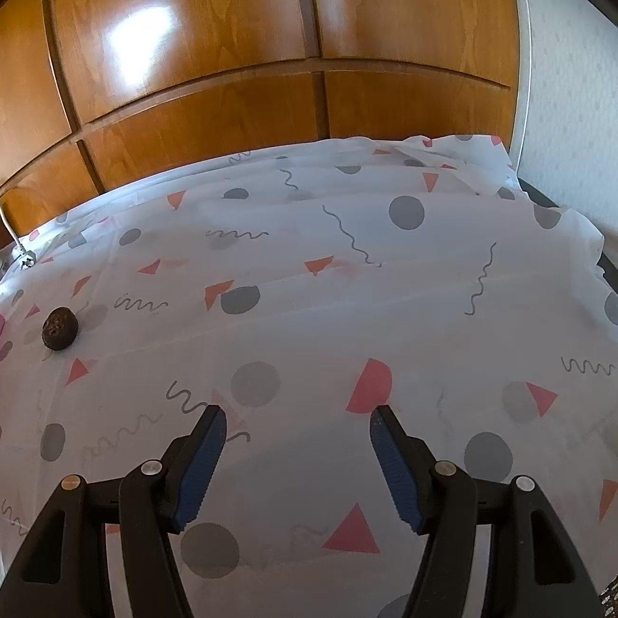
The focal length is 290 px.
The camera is 0.147 m above the tabletop.
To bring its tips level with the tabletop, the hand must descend 0.025 m.
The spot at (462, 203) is 0.044 m above the tabletop.
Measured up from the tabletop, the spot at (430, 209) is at 0.035 m.
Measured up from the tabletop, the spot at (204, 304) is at 0.000 m.
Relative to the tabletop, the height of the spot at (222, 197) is 0.019 m.
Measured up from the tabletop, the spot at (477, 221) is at 0.034 m.
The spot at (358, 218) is 0.019 m above the tabletop.
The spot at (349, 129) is 0.049 m above the tabletop.
